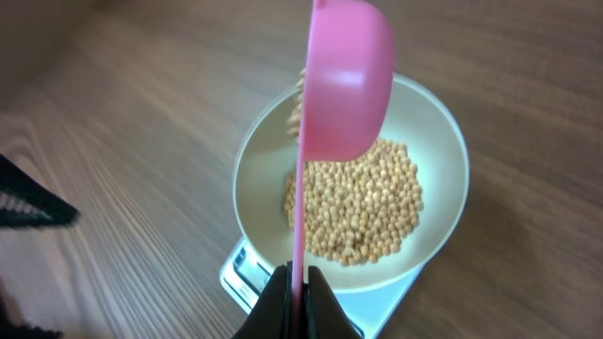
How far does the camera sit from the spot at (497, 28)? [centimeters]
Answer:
33.2 cm
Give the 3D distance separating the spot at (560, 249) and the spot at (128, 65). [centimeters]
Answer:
65.9 cm
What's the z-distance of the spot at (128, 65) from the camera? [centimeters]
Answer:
55.6 cm
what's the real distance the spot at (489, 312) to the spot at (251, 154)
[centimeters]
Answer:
23.0 cm
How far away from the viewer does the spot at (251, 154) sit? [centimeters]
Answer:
26.0 cm
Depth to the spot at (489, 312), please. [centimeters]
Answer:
24.0 cm
